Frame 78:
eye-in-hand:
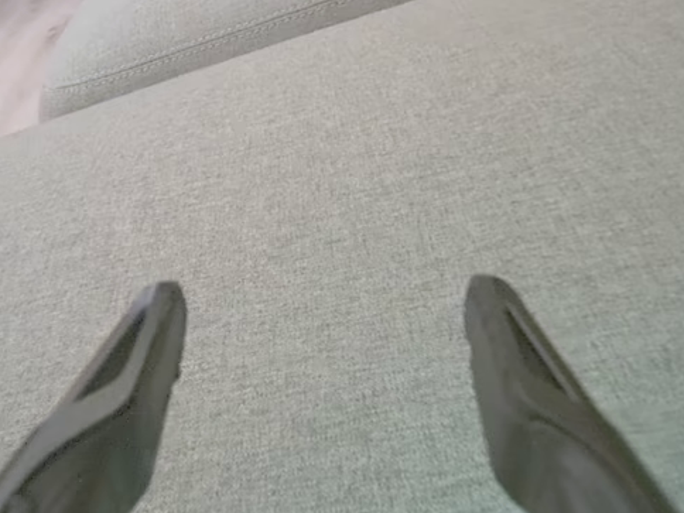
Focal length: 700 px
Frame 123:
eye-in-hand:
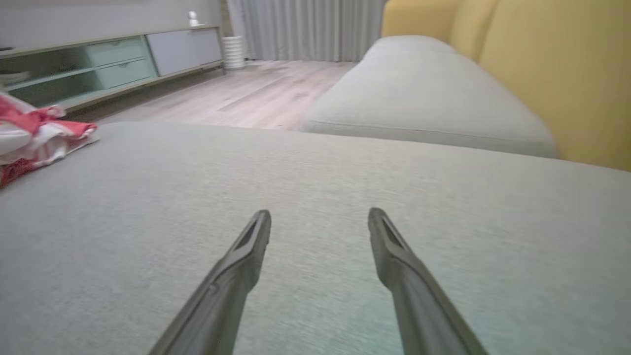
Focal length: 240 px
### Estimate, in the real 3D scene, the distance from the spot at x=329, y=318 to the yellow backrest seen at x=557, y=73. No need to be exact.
about 78 centimeters

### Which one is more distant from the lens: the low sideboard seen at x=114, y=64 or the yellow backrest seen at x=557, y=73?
the low sideboard

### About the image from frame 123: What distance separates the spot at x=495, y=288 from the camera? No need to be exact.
about 15 centimeters

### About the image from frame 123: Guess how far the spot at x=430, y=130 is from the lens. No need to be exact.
about 49 centimeters

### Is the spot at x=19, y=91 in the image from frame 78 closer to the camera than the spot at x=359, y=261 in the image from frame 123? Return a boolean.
false

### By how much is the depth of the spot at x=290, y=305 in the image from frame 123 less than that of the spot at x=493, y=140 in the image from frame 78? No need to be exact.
9 centimeters

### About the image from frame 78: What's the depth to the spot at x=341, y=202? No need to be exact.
about 24 centimeters

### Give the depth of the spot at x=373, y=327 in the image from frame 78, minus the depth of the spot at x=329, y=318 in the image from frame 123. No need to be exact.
5 centimeters

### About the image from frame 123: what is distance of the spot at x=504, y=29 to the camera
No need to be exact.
about 94 centimeters

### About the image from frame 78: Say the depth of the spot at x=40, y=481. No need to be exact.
about 7 centimeters

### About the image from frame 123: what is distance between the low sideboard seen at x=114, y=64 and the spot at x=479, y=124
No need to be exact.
about 230 centimeters

